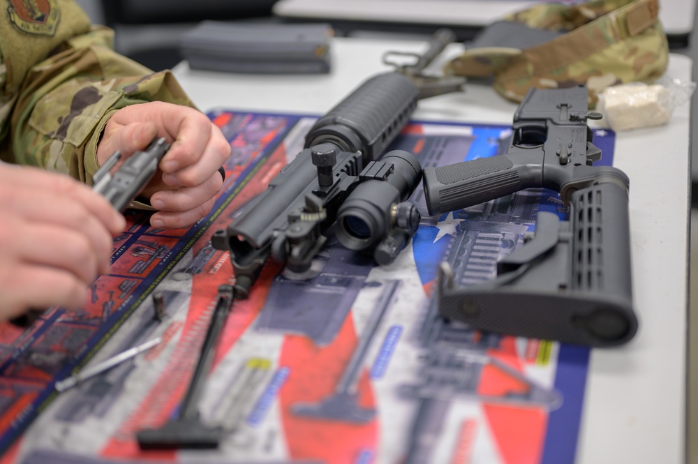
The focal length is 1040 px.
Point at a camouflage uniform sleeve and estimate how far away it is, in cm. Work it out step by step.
Location: (79, 102)
Opposite edges: (5, 160), (137, 63)
Span in pixels = sqrt((137 - 5)^2 + (160 - 63)^2) = 164 px
True span: about 16.2 cm
Depth = focal length * true span / span in pixels = 1040 * 16.2 / 164 = 102.7 cm
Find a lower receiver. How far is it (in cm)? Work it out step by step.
Location: (558, 251)
Opposite edges: (532, 90), (558, 339)
Span in pixels = sqrt((558 - 532)^2 + (339 - 90)^2) = 250 px
True span: about 20.2 cm
Depth = focal length * true span / span in pixels = 1040 * 20.2 / 250 = 84.0 cm
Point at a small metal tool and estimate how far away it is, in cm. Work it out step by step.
Location: (105, 365)
Opposite edges: (56, 388), (162, 338)
Span in pixels = sqrt((162 - 56)^2 + (388 - 338)^2) = 117 px
True span: about 8.9 cm
Depth = focal length * true span / span in pixels = 1040 * 8.9 / 117 = 79.1 cm
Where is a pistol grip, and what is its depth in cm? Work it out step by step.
Location: (479, 181)
Opposite edges: (424, 193), (541, 167)
Span in pixels = sqrt((541 - 424)^2 + (193 - 167)^2) = 120 px
True span: about 11.0 cm
Depth = focal length * true span / span in pixels = 1040 * 11.0 / 120 = 95.3 cm
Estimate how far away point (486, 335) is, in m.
0.81
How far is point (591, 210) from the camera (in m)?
0.87
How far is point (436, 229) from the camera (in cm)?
94.4
